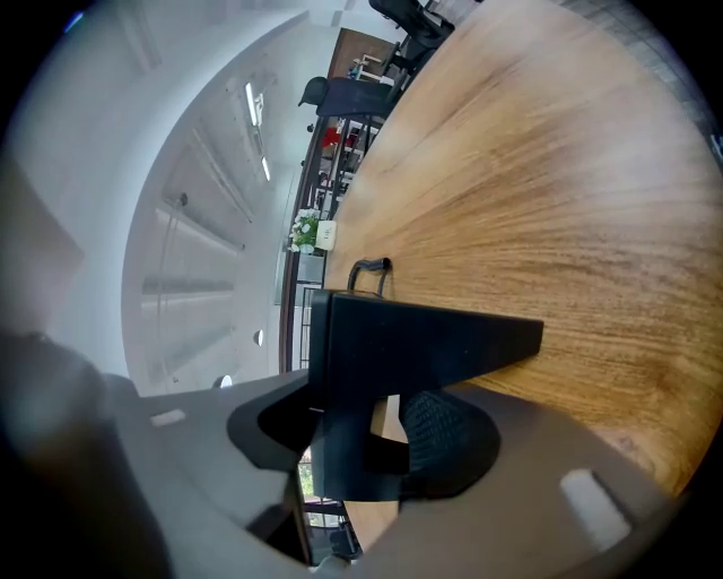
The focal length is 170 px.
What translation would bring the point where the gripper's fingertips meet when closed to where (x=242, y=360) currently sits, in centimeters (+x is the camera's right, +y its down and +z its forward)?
(-382.9, 221.2, 439.1)

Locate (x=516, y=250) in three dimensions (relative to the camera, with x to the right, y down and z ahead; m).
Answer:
(0.086, -0.021, 0.077)

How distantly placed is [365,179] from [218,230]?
4.72 meters

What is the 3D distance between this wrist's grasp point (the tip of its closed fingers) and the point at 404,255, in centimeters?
13.6

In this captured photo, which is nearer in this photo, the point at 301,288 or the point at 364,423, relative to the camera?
the point at 364,423

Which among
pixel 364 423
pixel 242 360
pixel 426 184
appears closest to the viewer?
pixel 364 423

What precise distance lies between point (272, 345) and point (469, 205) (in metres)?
6.31

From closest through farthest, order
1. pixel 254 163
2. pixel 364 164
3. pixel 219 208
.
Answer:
1. pixel 364 164
2. pixel 219 208
3. pixel 254 163

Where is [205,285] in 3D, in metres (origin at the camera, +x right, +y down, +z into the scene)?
(-3.683, -0.066, 3.121)

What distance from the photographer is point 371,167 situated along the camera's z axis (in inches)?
13.33

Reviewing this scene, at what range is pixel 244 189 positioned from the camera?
379.1 centimetres

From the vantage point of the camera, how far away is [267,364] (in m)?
5.06

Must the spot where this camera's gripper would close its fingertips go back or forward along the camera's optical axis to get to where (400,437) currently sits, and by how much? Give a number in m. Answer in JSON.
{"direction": "forward", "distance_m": 0.035}

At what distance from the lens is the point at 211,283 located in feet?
11.11

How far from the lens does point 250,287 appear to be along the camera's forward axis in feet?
15.43

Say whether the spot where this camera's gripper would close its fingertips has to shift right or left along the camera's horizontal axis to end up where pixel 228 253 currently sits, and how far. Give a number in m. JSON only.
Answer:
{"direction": "left", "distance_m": 3.753}

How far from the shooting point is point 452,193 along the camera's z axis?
0.411 ft

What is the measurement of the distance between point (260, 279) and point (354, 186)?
548.4 centimetres

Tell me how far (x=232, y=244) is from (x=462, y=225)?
17.790 ft

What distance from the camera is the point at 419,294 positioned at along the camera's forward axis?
159 millimetres

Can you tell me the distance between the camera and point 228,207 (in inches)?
136.33

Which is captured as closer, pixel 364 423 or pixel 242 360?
pixel 364 423

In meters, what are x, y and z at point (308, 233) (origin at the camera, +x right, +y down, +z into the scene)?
(-0.210, -0.210, 0.620)

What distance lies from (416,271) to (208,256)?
15.627 feet

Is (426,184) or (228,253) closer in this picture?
(426,184)

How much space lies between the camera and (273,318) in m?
5.28

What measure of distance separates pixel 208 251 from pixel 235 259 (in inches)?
50.55
